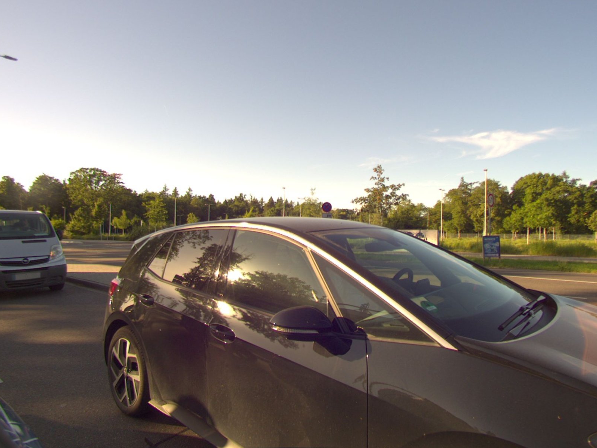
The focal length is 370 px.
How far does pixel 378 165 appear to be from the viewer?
1140 inches

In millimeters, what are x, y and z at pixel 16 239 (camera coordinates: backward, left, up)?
(-8589, 6513, -335)

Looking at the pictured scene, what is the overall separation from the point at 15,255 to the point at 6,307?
143cm

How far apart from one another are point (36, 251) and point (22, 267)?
507 mm

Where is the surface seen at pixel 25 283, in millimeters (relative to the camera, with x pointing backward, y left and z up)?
(-8103, 5932, -1261)

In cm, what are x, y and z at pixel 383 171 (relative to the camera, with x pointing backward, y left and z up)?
(-2855, -661, 389)

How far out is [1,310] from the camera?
6877mm

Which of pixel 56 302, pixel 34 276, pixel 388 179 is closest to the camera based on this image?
pixel 56 302

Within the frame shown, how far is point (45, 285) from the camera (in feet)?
27.4

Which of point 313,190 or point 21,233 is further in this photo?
point 313,190

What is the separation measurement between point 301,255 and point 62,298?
284 inches

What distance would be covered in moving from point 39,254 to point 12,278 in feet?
2.53

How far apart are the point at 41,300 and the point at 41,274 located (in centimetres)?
71

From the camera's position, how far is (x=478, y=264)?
2.64 meters

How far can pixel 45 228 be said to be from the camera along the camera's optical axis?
929 cm

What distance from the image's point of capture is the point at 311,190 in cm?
5597

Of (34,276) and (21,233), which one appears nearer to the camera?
(34,276)

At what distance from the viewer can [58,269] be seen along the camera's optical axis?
8618mm

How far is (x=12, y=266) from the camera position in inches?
312

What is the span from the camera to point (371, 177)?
29.4 m

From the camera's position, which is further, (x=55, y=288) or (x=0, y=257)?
(x=55, y=288)

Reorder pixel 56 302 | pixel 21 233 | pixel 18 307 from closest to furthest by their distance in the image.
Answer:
pixel 18 307, pixel 56 302, pixel 21 233

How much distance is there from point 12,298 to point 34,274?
0.67m
